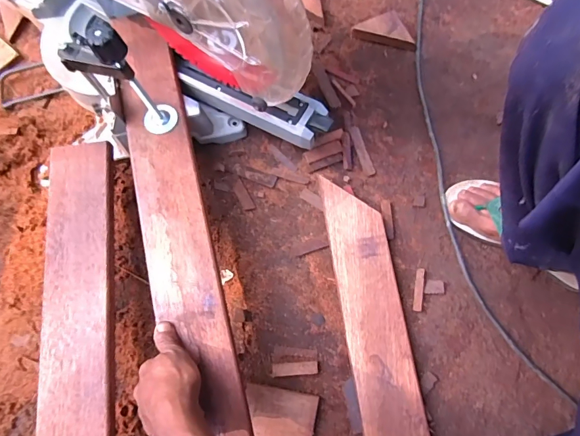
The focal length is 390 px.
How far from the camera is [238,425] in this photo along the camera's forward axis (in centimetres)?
44.4

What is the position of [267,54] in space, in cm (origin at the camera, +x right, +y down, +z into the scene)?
(-2.6, -19.7, 48.0)

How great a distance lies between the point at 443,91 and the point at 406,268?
0.32 metres

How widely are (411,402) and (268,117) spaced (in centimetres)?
46.1

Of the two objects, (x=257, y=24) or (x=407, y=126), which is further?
(x=407, y=126)

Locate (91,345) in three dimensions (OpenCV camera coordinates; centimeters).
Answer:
(-25.4, 16.5, 50.3)

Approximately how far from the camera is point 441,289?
1.862 ft

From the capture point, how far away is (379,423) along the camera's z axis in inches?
20.01

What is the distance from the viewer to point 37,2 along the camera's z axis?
2.263 ft

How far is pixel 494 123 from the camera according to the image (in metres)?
0.64

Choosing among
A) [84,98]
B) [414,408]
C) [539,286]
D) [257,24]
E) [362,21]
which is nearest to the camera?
[257,24]

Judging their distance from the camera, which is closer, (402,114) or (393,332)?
(393,332)

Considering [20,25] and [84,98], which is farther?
[20,25]

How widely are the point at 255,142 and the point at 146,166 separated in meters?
0.19

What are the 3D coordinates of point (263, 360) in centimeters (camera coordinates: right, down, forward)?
(-3.8, 21.2, 56.7)

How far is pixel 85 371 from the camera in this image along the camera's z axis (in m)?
0.49

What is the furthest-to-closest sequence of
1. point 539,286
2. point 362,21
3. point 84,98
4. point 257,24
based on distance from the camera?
point 362,21 > point 84,98 > point 539,286 > point 257,24

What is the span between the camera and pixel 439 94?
67.4cm

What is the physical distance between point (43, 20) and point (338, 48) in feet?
1.69

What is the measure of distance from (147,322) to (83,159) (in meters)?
0.26

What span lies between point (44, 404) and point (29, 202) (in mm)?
338

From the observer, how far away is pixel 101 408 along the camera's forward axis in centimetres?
47.4

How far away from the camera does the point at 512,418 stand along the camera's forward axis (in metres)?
0.51
